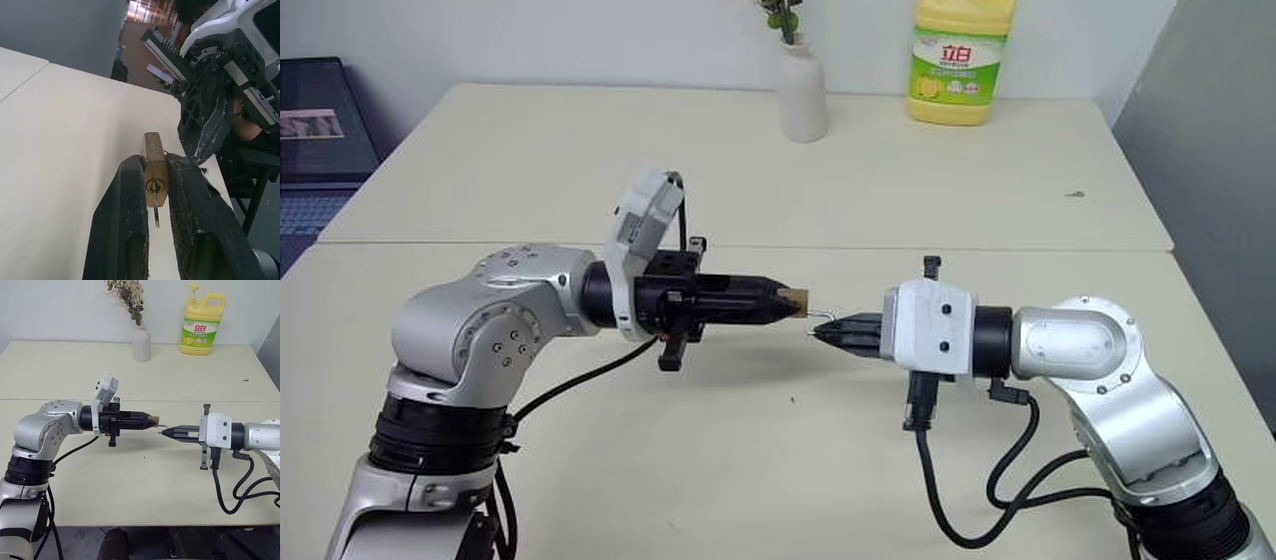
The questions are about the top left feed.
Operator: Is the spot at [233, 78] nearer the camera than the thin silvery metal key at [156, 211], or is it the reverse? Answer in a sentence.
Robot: Pretty sure it's the thin silvery metal key at [156, 211].
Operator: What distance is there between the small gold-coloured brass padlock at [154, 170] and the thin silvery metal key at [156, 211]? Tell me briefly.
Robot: Best guess: 1.8 centimetres.
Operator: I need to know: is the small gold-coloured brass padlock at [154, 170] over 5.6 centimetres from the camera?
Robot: yes
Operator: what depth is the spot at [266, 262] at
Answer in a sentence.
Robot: It's roughly 35.8 centimetres from the lens.
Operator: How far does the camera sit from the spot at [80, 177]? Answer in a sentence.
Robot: I'd estimate 27.4 centimetres.
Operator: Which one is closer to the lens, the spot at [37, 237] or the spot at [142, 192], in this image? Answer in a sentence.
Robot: The spot at [142, 192] is closer.
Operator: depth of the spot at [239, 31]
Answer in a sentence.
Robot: Its depth is about 15.1 centimetres.
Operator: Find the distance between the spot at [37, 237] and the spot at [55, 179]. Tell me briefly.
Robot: Just about 7.3 centimetres.
